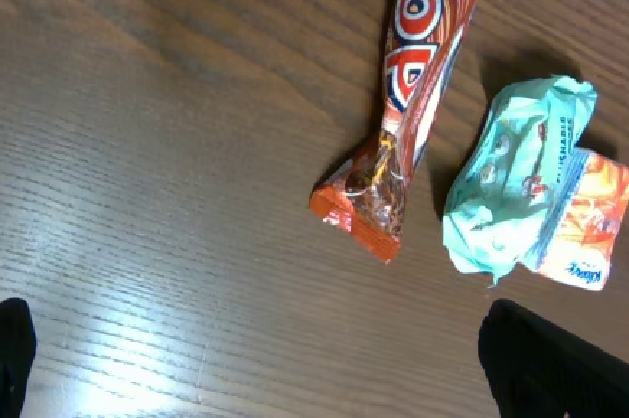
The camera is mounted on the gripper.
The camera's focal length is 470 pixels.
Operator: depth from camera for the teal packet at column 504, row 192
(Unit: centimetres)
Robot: Somewhere near 24.5 centimetres.
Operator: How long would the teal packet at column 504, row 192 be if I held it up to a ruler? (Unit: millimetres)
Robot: Around 114 millimetres, longest side.
